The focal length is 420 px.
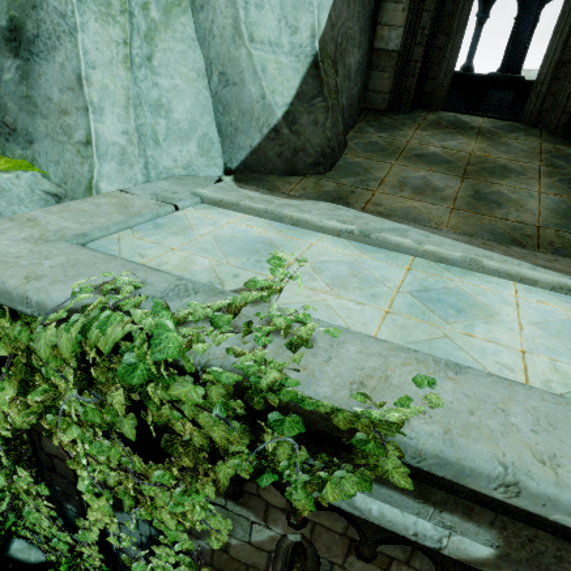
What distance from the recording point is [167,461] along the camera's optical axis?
290 centimetres

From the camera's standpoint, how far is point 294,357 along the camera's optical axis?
2.32 m

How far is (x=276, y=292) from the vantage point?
2.97 m

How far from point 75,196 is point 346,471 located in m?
4.59

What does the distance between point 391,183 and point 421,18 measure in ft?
12.5

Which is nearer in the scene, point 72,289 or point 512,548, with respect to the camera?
point 512,548

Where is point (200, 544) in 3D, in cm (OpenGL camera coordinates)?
(-79, -242, -367)

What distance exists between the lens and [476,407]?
2.14 metres

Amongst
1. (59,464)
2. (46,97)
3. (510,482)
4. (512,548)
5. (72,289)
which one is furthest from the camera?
(46,97)

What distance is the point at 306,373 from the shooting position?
2.24 metres

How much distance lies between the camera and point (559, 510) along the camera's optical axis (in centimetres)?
170

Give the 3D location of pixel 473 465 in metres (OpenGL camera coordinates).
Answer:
(0.85, -0.82, -1.80)

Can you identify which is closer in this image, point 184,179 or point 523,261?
point 523,261

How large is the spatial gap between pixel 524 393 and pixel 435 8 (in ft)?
25.0

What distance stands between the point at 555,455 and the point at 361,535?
4.67 ft

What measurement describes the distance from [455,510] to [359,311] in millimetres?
1457

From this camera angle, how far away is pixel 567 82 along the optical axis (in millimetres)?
7333

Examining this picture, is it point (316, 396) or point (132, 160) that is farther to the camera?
point (132, 160)

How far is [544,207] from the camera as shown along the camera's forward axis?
5.42m

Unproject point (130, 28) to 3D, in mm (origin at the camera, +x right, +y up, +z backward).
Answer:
(-1704, 2787, -4957)

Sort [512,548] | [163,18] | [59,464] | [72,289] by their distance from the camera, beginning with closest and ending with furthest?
[512,548] → [72,289] → [59,464] → [163,18]

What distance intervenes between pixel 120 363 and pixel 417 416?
155 centimetres

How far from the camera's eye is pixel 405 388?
7.26 feet
